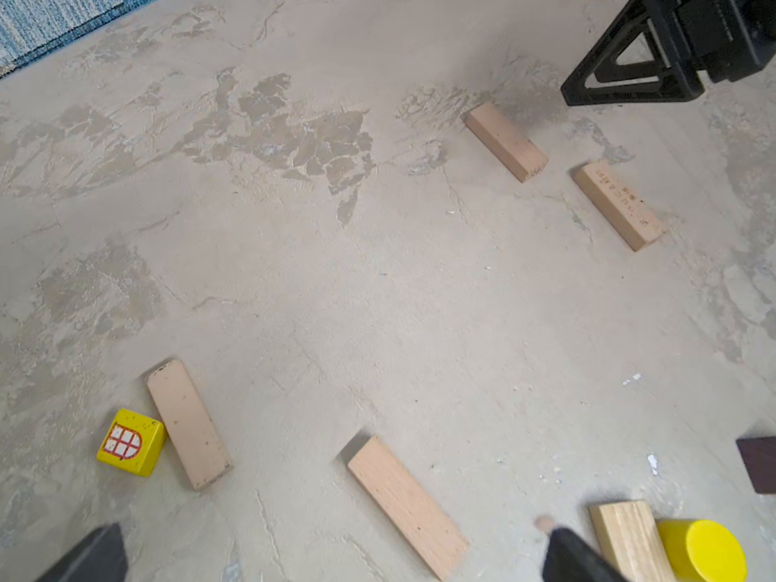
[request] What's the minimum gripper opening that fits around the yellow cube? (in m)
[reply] 0.033 metres
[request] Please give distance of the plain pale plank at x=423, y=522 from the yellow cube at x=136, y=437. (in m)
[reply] 0.175 metres
